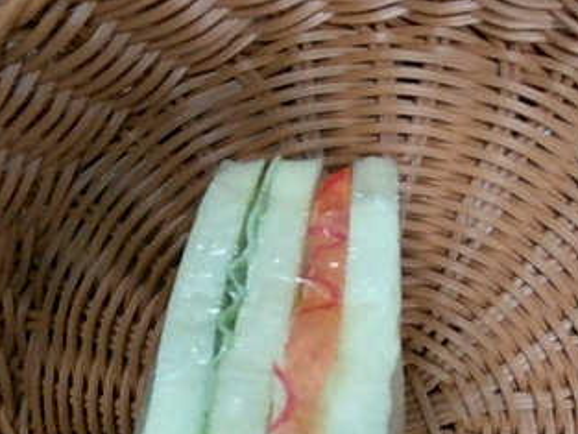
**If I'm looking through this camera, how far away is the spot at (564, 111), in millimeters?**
It's roughly 191 mm from the lens.

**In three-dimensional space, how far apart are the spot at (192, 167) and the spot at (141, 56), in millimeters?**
I'd say 33 mm.

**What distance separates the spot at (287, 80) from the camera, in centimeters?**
I'd say 19.3 cm.

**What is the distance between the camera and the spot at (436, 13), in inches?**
Maybe 7.3 in.

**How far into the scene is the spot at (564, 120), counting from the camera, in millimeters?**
Somewhere near 192 mm.

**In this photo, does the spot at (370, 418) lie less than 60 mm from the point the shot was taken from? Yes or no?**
No

